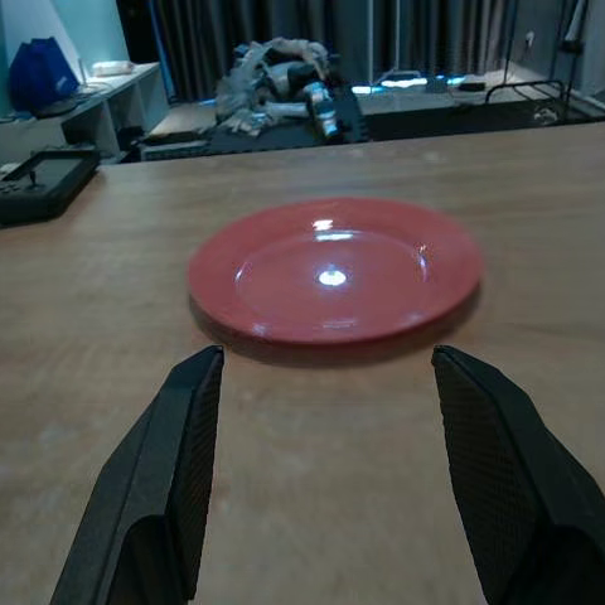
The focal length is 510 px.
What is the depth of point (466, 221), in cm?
43.3
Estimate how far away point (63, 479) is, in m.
0.232
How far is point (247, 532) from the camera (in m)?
0.197
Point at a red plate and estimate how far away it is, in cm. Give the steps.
Position in the image: (340, 270)
Opposite edges: (190, 283), (481, 258)
Size in pixels = sqrt((481 - 190)^2 + (283 - 258)^2) = 292 px
True size ≈ 20.5 cm
Depth = focal length * true size / size in pixels = 510 * 20.5 / 292 = 35.8 cm
